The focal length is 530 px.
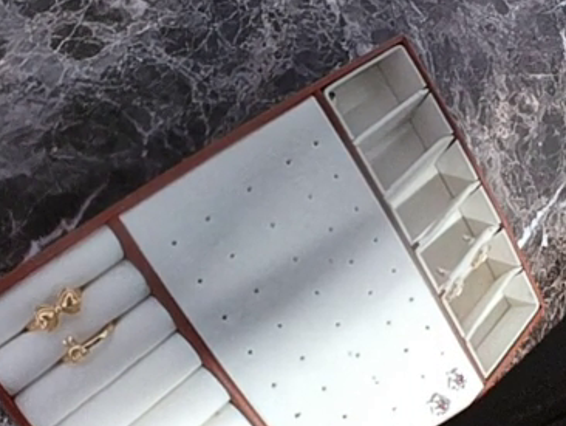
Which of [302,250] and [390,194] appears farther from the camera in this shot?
[390,194]

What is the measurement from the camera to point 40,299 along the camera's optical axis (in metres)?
0.145

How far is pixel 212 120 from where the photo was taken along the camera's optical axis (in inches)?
7.96

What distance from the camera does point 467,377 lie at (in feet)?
0.705

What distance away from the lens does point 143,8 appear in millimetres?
194

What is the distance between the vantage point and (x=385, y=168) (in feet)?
0.692

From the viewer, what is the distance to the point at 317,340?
0.184 meters

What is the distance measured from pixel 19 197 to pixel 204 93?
0.081 meters

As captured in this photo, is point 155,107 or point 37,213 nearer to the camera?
point 37,213

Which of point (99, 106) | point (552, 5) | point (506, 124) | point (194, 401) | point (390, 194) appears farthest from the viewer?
point (552, 5)

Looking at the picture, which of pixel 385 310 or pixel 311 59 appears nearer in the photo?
pixel 385 310

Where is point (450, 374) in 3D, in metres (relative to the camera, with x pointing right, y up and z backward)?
(0.071, -0.068, -0.211)

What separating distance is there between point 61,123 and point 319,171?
0.312 ft

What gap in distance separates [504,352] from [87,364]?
0.184 m

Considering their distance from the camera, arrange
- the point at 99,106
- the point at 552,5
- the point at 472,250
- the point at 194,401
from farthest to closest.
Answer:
the point at 552,5 > the point at 472,250 > the point at 99,106 > the point at 194,401

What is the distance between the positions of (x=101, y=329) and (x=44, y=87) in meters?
0.087

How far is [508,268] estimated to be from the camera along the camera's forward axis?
24.1 centimetres

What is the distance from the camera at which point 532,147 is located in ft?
0.982

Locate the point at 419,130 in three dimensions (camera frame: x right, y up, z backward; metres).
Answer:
(0.060, 0.036, -0.226)

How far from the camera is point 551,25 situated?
338 mm

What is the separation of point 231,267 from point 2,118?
0.310 feet

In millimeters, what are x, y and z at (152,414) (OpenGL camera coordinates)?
(-41, -63, -155)

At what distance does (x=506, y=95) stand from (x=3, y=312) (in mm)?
283
